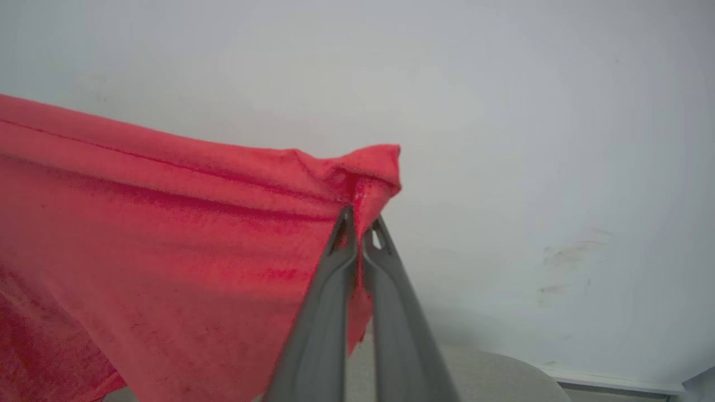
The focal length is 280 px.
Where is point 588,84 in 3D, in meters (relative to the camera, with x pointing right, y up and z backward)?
(0.279, 0.136, -0.312)

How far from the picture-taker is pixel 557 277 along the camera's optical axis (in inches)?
19.31

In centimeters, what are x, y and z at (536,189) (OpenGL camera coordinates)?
(26.6, 1.2, -39.3)

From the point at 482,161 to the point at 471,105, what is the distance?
0.081m

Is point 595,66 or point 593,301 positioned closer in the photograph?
point 595,66

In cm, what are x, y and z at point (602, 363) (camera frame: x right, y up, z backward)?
(59.7, -40.1, -61.6)

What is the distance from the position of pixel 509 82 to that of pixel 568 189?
0.192m

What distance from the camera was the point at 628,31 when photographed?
0.279 meters

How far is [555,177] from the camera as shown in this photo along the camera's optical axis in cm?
38.0

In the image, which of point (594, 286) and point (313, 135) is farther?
point (594, 286)

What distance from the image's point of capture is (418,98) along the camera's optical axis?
1.105 ft

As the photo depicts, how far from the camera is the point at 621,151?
35.2cm

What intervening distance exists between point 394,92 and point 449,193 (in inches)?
6.73

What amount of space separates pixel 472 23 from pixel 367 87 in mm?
132

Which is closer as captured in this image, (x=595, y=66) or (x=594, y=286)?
(x=595, y=66)

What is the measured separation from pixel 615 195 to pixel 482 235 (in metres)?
0.197

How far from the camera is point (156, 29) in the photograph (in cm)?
31.3

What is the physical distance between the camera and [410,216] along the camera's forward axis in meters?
0.437

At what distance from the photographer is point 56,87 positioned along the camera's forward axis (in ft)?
1.173

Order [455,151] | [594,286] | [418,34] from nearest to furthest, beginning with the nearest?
[418,34], [455,151], [594,286]

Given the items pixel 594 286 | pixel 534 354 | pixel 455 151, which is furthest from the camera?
pixel 534 354

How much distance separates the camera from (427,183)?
40.2 centimetres

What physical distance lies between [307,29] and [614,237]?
1.840 ft
